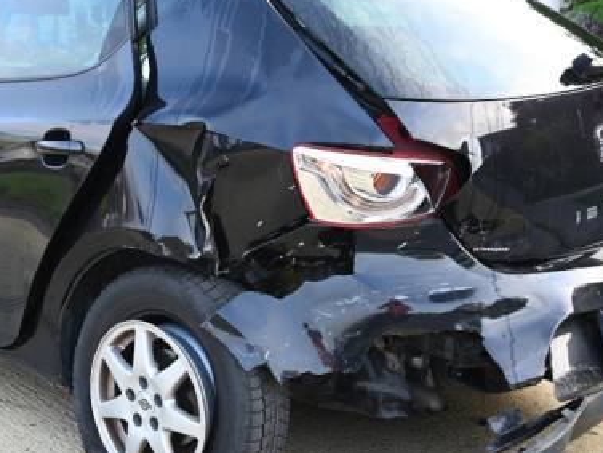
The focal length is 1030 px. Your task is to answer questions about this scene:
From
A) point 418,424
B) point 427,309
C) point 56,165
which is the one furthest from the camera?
point 418,424

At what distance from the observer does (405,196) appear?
2.62m

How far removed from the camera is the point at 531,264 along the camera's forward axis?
9.21ft

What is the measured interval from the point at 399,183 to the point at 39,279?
4.24 feet

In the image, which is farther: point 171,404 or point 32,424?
point 32,424

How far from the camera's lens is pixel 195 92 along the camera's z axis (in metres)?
2.92

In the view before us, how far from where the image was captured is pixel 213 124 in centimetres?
284

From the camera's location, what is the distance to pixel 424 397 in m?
2.76

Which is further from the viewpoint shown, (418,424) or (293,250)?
(418,424)

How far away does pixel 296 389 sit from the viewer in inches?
108

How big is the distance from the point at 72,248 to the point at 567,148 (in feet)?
4.88

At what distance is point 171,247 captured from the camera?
2.88 meters

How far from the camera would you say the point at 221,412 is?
284 centimetres

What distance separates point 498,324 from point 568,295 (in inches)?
10.3

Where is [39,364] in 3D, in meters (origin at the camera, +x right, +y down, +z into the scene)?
(-0.88, 0.46, 3.40)

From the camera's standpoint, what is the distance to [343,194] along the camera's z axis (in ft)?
8.63

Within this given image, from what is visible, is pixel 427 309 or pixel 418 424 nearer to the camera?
pixel 427 309

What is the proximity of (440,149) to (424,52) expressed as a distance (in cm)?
38

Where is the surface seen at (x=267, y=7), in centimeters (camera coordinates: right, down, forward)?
(-9, -61, 290)

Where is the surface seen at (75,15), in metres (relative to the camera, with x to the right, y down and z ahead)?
(-0.75, -0.70, 3.38)

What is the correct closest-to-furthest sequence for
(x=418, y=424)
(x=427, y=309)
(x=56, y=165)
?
(x=427, y=309) < (x=56, y=165) < (x=418, y=424)

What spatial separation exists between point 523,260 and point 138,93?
1.20m

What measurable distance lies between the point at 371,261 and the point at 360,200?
0.16m
